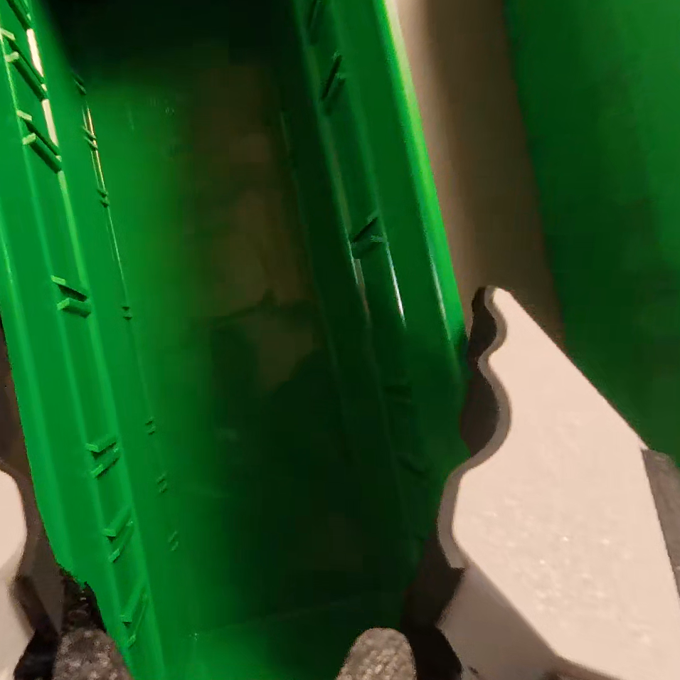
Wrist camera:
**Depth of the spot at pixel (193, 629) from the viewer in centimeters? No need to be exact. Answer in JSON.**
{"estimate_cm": 20}

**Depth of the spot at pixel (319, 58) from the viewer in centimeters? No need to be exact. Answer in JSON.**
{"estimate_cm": 17}

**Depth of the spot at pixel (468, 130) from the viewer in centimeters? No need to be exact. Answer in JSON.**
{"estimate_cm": 28}

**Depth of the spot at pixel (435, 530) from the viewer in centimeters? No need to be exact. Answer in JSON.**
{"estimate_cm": 8}

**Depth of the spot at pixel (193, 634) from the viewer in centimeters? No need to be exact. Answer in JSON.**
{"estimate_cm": 20}

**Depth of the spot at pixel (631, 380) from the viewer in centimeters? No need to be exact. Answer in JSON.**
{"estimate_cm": 24}

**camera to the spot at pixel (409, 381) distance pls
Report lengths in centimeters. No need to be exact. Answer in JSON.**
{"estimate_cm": 16}

